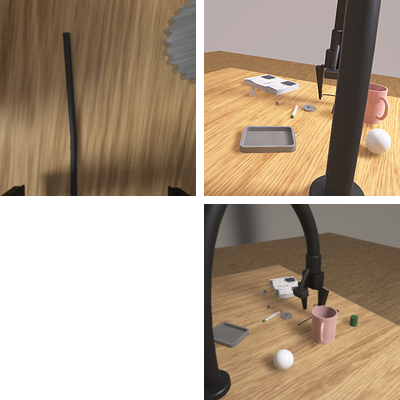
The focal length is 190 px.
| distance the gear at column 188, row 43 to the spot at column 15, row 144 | 0.113 meters |
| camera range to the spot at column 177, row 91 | 0.110 meters |
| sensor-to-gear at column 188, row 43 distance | 0.100 meters |
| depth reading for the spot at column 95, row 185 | 0.113 meters |
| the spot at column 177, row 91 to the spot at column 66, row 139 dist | 0.071 meters |
